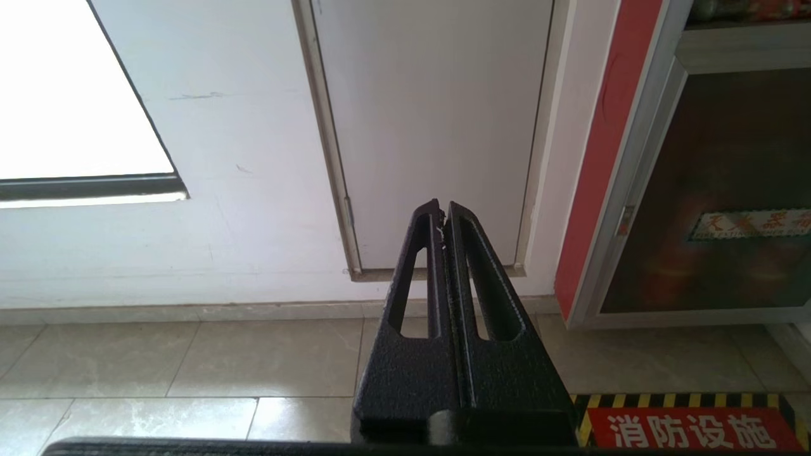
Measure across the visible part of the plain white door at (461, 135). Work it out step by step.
Real span ≈ 50.1 cm
Endpoints: (336, 135), (533, 135)
Apparent span = 533 - 336 = 197 px
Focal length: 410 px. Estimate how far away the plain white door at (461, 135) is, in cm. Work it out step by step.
Depth = focal length · real span / apparent span = 410 · 50.1 / 197 = 104.3 cm
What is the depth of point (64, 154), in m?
1.173
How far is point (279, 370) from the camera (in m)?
1.339
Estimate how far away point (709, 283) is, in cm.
108.2
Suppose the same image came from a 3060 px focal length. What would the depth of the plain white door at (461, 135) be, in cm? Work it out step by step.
Depth = focal length · real span / apparent span = 3060 · 50.1 / 197 = 778.2 cm
